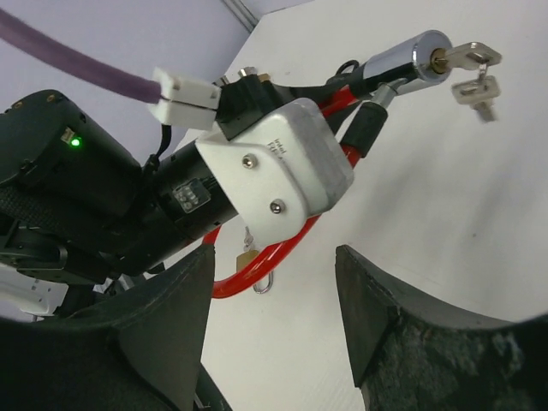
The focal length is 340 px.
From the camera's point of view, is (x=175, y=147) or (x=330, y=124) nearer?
(x=330, y=124)

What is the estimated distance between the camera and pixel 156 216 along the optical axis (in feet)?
0.648

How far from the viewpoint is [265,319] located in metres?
0.418

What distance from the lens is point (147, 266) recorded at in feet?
0.710

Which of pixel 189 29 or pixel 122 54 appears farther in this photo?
pixel 189 29

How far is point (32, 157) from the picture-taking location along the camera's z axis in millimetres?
147

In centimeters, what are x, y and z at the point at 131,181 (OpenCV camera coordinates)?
(-8.0, -1.6, 18.4)

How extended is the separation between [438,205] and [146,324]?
0.332 m

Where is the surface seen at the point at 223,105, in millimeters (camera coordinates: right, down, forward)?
(-19, -37, 120)

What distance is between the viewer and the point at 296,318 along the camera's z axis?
38.8 centimetres

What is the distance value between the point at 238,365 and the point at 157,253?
260mm

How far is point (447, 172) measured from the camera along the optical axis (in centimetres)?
35.1

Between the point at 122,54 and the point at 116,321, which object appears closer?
the point at 116,321

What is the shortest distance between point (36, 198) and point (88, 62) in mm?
93

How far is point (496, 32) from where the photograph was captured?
39.2cm

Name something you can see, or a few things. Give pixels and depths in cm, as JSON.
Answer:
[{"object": "key", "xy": [467, 57], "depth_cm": 14.9}]

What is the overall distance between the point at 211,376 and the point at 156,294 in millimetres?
397

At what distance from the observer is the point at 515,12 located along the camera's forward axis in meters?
0.386
